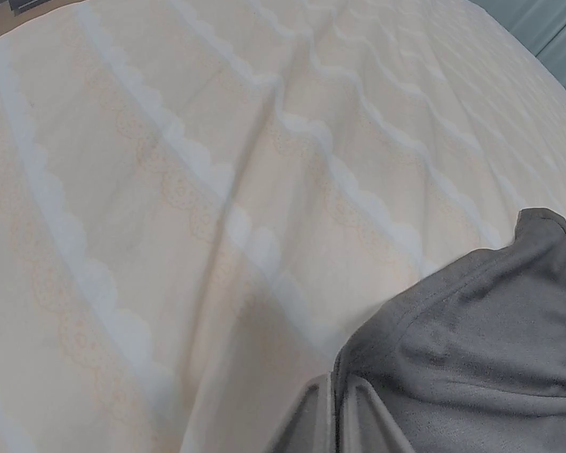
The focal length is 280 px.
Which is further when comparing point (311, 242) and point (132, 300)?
point (311, 242)

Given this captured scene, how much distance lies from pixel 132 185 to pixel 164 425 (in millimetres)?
108

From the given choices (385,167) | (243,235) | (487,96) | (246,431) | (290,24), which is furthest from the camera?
(487,96)

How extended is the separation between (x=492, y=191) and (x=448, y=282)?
4.94 inches

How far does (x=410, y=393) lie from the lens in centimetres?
10.6

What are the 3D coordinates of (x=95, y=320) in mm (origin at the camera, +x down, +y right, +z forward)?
(38, -80, 104)

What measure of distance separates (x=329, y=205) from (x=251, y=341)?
81 mm

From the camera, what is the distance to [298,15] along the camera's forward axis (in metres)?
0.24

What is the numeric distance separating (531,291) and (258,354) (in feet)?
0.66

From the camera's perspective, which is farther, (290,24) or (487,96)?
(487,96)

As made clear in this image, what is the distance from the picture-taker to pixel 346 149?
0.566 ft

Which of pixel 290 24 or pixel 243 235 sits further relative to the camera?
pixel 290 24

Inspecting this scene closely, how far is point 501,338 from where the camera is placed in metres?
0.13

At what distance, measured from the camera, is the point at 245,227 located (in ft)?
0.44

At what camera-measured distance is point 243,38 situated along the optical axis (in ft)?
0.66

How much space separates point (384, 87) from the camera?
218 mm

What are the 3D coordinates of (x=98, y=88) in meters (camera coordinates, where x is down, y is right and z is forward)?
(-0.087, -0.120, 0.153)

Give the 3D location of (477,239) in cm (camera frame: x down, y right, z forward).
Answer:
(0.8, 13.9, 16.7)

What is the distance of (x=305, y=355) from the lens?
11.4 centimetres

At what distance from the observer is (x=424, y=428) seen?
0.10m

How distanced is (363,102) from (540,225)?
0.596 ft

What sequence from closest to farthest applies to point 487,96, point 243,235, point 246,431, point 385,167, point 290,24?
point 246,431 < point 243,235 < point 385,167 < point 290,24 < point 487,96

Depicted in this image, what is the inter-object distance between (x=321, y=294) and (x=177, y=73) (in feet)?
0.56
